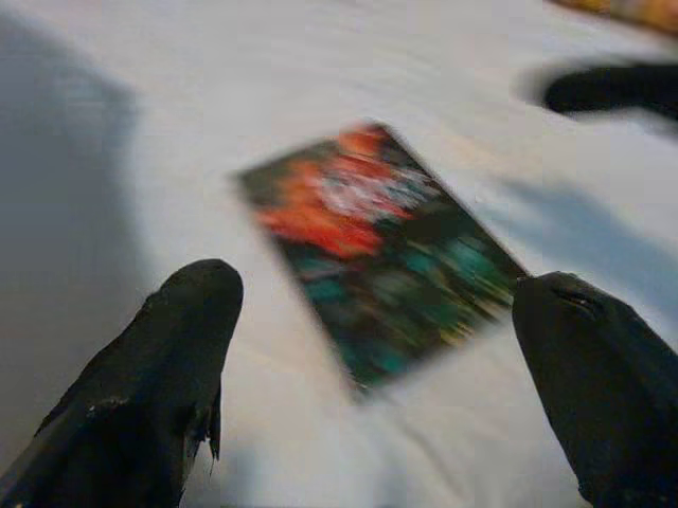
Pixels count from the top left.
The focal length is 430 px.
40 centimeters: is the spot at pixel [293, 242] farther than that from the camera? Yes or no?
no
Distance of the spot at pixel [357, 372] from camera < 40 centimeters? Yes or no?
yes
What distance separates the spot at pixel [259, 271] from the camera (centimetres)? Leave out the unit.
29.9
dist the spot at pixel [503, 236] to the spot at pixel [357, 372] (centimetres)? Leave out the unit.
15.9
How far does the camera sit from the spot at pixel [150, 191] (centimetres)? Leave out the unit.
34.4
